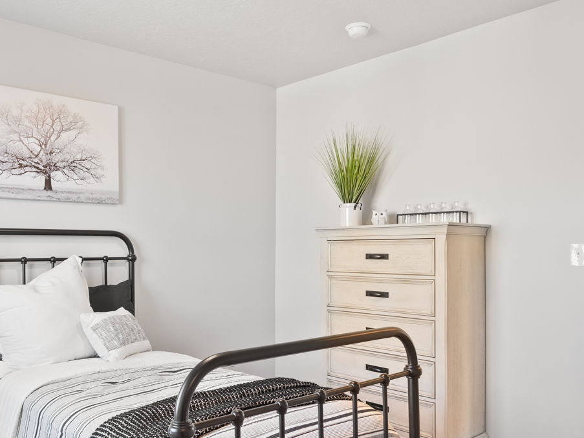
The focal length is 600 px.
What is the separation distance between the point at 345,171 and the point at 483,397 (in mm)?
1629

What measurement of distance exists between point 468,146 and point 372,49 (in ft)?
2.97

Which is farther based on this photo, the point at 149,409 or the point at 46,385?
the point at 46,385

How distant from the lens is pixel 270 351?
5.53 ft

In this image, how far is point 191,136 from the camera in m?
4.25

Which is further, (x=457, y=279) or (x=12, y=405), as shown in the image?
(x=457, y=279)

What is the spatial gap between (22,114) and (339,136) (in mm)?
2124

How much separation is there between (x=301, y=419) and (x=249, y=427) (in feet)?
0.73

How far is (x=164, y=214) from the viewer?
405 centimetres

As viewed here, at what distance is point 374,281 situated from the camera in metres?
3.61

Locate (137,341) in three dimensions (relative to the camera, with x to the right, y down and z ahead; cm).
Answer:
(-83, 66, 313)

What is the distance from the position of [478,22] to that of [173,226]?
2.26m

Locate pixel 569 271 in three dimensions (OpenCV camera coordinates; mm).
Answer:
(1438, 281, 3287)

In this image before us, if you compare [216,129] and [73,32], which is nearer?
[73,32]

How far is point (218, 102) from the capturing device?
4.45m

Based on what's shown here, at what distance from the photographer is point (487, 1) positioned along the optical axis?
3.33m

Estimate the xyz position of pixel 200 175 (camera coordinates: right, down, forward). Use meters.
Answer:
(-0.66, -0.30, 4.29)

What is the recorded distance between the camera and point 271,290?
4749mm

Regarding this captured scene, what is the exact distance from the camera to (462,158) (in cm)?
373

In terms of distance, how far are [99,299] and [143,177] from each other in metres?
0.90

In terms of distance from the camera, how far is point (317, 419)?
81.1 inches

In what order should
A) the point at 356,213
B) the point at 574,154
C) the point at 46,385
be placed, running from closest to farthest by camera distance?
the point at 46,385 → the point at 574,154 → the point at 356,213

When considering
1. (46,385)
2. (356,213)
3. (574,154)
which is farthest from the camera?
(356,213)
